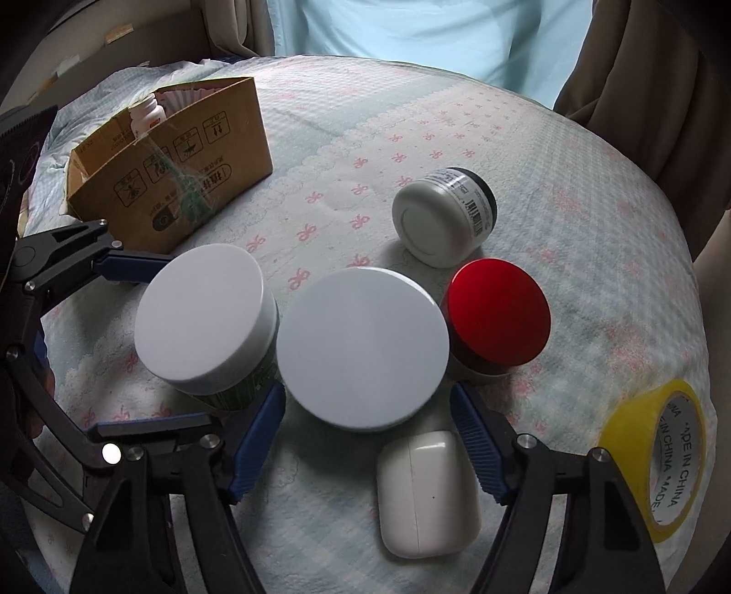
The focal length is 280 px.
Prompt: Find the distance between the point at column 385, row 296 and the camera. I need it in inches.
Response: That's 4 inches.

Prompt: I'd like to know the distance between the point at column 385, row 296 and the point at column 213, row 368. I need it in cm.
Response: Around 7 centimetres, point to point.

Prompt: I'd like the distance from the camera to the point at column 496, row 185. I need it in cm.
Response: Around 21 centimetres.

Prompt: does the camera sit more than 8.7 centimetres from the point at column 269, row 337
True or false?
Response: True.

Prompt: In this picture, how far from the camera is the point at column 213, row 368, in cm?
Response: Depth: 9 centimetres.

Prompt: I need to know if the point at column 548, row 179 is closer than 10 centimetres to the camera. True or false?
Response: False.

